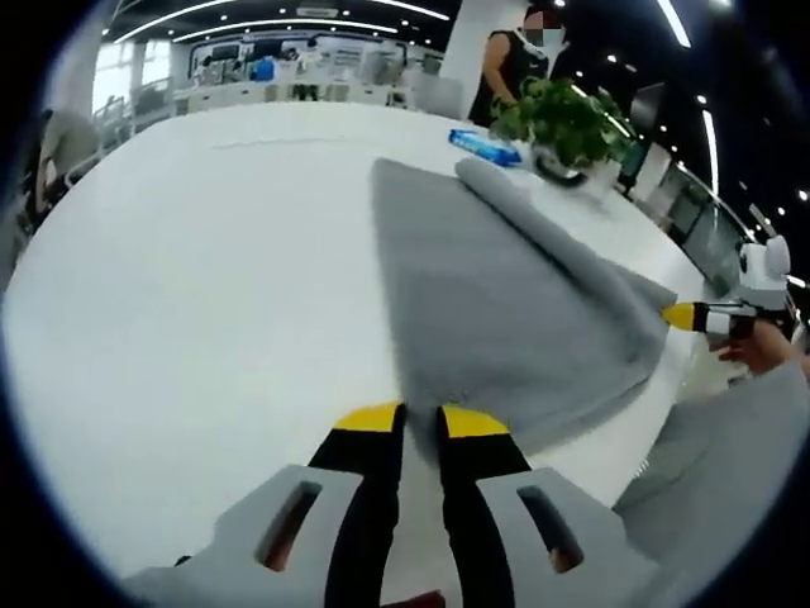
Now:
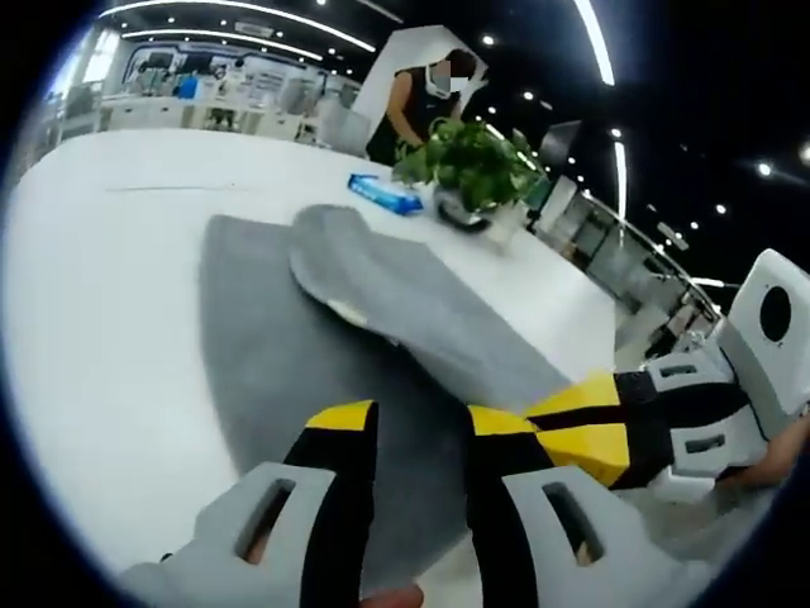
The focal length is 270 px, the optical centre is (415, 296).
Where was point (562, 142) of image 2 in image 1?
[650, 106]
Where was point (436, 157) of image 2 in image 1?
[529, 113]
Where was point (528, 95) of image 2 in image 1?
[612, 58]
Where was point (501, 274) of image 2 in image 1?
[598, 224]
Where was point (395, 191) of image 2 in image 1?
[495, 145]
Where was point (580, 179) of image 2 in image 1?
[673, 149]
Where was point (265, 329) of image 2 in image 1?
[392, 231]
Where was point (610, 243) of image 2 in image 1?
[705, 222]
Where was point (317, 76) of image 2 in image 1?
[395, 48]
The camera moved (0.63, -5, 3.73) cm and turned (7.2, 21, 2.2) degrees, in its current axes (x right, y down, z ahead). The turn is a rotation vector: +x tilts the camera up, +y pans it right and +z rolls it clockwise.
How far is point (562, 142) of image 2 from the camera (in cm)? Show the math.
In image 1: (650, 106)
Lens distortion: too large to triangulate
Depth ≈ 150.0 cm
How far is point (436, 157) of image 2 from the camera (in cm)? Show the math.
In image 1: (529, 113)
Lens distortion: too large to triangulate
Depth ≈ 58.8 cm
